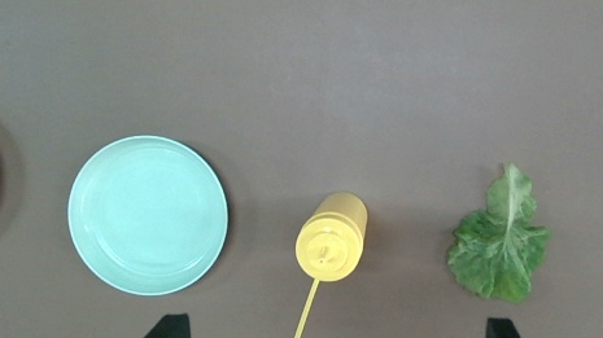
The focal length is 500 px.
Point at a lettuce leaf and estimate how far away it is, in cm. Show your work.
Pixel: (496, 255)
Endpoints: (479, 294), (526, 176)
Apparent size = sqrt((526 - 479)^2 + (294 - 176)^2) = 127 px
True size: about 15.6 cm
Depth = focal length * true size / apparent size = 500 * 15.6 / 127 = 61.4 cm
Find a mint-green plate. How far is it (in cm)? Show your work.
Pixel: (147, 205)
Endpoints: (69, 215), (227, 215)
Apparent size = 227 - 69 = 158 px
True size: about 19.8 cm
Depth = focal length * true size / apparent size = 500 * 19.8 / 158 = 62.7 cm
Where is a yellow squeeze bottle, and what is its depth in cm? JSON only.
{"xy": [331, 237], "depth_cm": 46.2}
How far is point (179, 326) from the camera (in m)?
0.142
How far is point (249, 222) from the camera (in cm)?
63.6
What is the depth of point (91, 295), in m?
0.646
